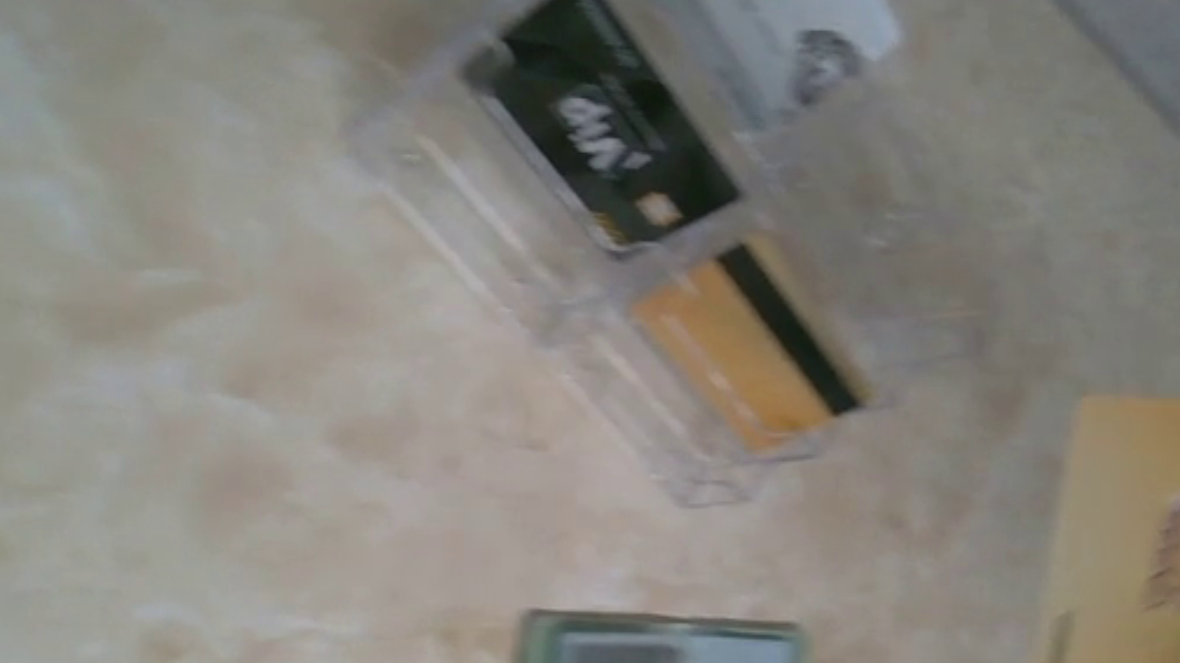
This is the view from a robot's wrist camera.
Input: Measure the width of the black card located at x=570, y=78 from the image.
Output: About 0.045 meters
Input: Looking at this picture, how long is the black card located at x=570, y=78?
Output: About 0.083 meters
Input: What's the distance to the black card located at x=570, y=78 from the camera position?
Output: About 0.283 meters
